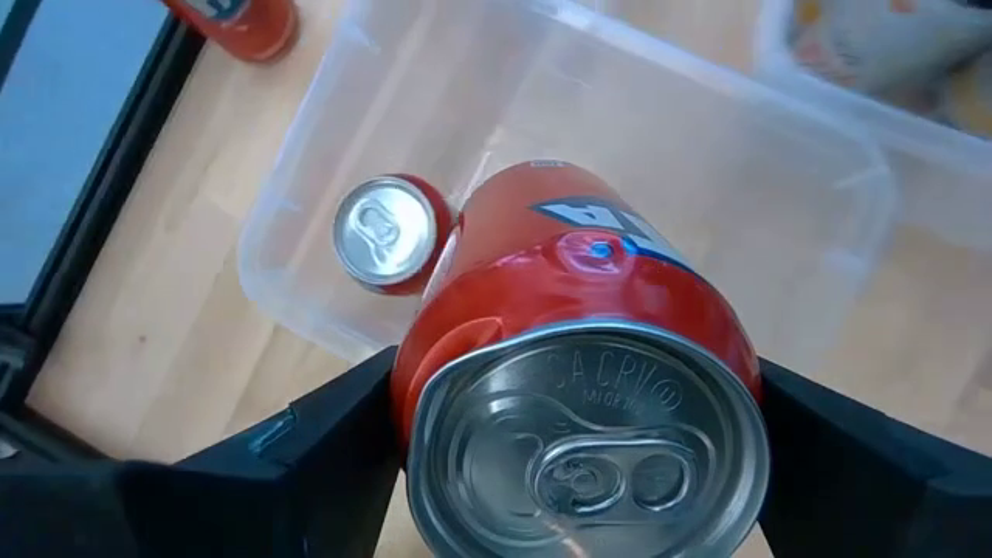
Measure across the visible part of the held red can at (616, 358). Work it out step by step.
True size ≈ 6.0 cm
Edge pixels: (397, 358), (755, 358)
Size in pixels = 755 - 397 = 358 px
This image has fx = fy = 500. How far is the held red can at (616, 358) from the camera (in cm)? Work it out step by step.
Distance from the camera = focal length × true size / size in pixels = 500 × 6.0 / 358 = 8.4 cm
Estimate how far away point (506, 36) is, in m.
0.388
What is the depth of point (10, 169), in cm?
40.6
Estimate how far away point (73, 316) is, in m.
0.408
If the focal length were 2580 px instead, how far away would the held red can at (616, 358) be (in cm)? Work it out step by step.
Distance from the camera = focal length × true size / size in pixels = 2580 × 6.0 / 358 = 43.2 cm
